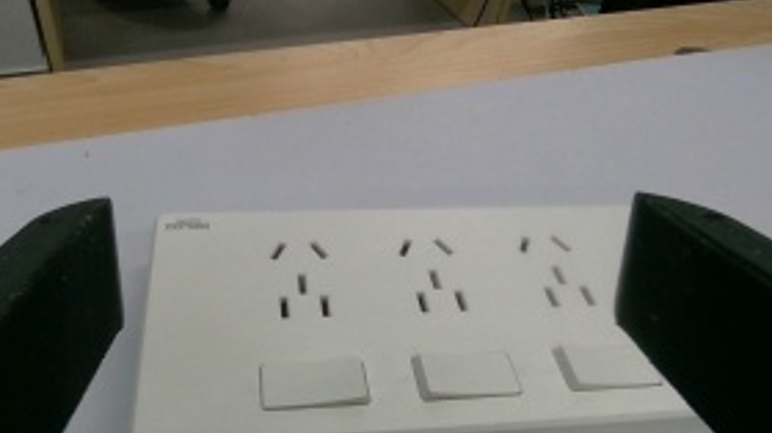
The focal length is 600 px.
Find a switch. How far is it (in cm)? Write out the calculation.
Position in the image: (304, 384)
Edge pixels: (263, 387), (365, 380)
Size in the image = sqrt((365 - 263)^2 + (387 - 380)^2) = 102 px
Real size: about 2.8 cm
Depth = focal length * real size / size in the image = 600 * 2.8 / 102 = 16.5 cm
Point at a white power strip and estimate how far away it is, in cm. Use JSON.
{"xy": [379, 343], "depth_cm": 17.9}
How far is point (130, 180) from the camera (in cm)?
26.0
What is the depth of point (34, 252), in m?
0.080
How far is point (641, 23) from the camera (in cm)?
47.3
